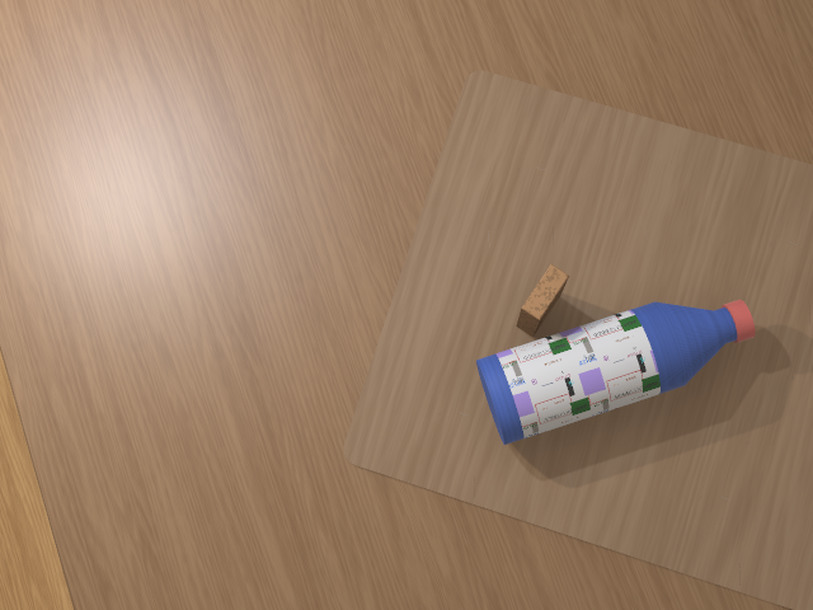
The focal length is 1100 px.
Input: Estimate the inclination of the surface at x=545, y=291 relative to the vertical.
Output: roughly 90 deg
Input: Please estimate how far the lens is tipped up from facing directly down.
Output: roughly 11 deg
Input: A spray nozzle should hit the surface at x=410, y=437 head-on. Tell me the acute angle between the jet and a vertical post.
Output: roughly 0 deg
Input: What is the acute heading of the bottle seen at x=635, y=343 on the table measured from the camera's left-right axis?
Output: roughly 18 deg
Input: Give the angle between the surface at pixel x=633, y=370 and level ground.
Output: roughly 23 deg
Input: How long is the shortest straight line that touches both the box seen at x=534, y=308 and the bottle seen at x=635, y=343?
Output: roughly 0.7 cm
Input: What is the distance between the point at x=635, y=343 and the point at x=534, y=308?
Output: roughly 7.8 cm
